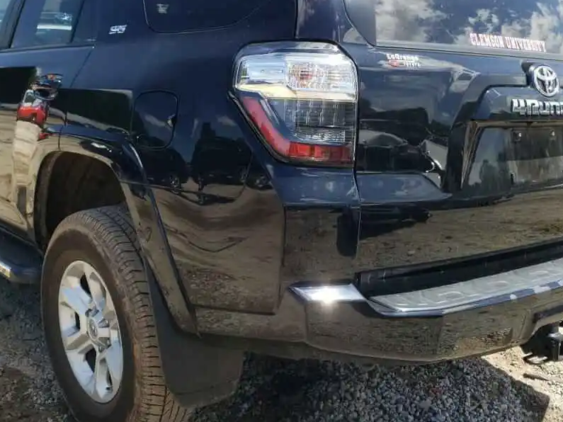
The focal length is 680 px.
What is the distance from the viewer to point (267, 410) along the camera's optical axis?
2.96 meters

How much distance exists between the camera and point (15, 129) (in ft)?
9.89

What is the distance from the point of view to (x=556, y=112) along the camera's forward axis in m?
2.33

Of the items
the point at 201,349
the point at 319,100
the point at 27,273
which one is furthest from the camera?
the point at 27,273

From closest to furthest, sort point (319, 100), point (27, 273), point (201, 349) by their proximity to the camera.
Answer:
1. point (319, 100)
2. point (201, 349)
3. point (27, 273)

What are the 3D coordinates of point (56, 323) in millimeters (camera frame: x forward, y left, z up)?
(2806, 932, -467)

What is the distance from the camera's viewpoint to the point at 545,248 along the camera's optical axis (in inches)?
97.5

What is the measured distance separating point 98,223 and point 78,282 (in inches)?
14.2

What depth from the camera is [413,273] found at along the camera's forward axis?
6.85ft

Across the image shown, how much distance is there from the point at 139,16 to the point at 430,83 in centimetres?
112

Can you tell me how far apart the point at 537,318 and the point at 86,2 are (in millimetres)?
2132

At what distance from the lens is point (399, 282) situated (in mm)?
2049

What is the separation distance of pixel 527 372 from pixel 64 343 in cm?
214

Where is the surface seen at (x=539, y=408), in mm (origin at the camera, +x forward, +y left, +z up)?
(3093, -1116, -851)

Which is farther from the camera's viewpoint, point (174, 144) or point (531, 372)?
point (531, 372)

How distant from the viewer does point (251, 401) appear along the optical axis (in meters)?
3.01

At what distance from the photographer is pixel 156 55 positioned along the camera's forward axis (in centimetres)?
228

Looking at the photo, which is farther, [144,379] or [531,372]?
[531,372]

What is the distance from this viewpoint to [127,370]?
237 cm

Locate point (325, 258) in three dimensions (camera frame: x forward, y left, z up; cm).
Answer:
(191, -12, -13)

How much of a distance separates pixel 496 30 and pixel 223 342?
1413 millimetres

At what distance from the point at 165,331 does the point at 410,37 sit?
1.23 meters
